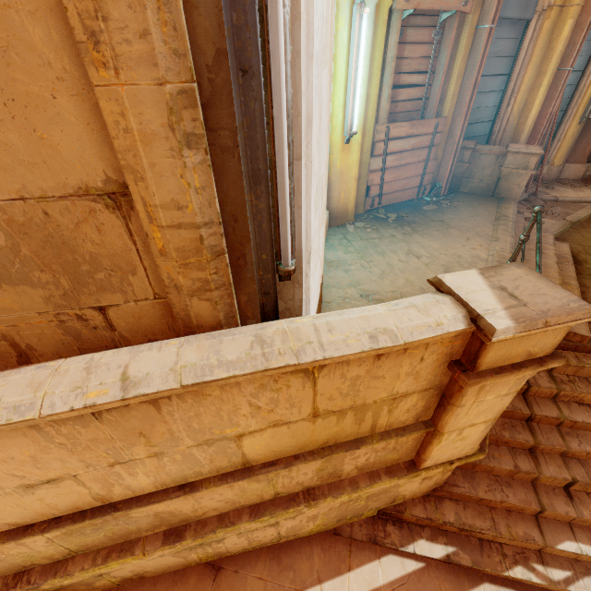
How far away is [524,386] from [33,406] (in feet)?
16.2

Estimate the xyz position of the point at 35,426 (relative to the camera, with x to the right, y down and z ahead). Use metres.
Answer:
(-1.24, 0.62, 1.41)

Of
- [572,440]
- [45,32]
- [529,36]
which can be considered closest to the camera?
[45,32]

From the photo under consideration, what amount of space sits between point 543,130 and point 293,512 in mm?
8954

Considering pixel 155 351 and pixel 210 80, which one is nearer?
pixel 210 80

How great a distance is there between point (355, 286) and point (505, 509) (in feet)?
10.6

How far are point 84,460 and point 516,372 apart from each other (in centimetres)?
265

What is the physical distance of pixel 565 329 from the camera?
6.01 ft

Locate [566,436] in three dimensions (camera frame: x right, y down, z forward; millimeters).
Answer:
(3382, 1757, 3688)

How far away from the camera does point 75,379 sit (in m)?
1.42

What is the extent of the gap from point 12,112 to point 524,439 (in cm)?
529

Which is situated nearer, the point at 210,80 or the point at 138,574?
the point at 210,80

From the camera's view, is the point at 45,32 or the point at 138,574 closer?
the point at 45,32

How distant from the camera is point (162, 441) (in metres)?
1.73

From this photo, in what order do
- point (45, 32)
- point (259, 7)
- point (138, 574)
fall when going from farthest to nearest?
point (138, 574) → point (259, 7) → point (45, 32)

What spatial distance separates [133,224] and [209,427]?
1.20 m

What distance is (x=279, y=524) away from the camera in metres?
3.03

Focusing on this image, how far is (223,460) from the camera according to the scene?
2.03 meters

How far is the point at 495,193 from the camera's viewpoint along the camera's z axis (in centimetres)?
641

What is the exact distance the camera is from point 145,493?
2.04 meters

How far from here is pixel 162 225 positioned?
134cm

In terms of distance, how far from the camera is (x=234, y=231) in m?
1.80

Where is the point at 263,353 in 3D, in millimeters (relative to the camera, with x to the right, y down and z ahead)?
(-165, 299, 1532)
